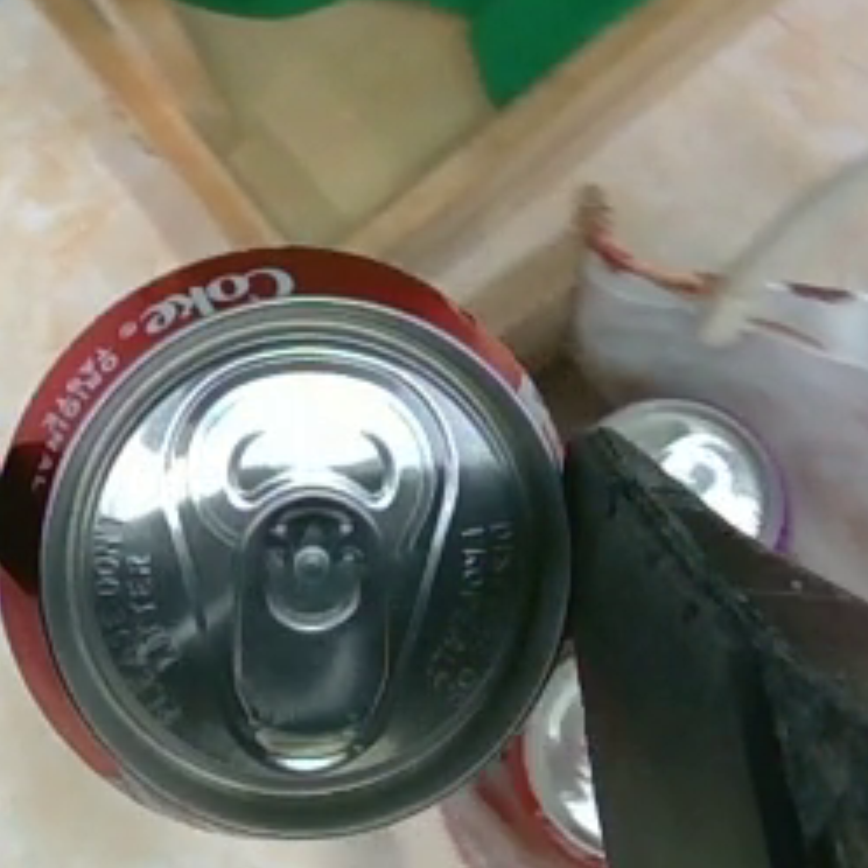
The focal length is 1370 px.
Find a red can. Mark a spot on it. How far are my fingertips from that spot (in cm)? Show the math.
Where the fingertips would meet: pixel (289, 465), depth ≈ 14.9 cm
Red can: pixel (281, 558), depth ≈ 13.4 cm
Ahead = object depth - fingertip depth = 13.4 - 14.9 = -1.5 cm
Right of the fingertips ≈ -0.1 cm
Down from the fingertips ≈ 0.7 cm
Total distance = √(ahead² + right² + down²) = √((-1.5)² + (-0.1)² + 0.7²) = 1.7 cm
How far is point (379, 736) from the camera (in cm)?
13.7
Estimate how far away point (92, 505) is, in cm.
13.2
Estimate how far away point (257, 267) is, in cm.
13.6
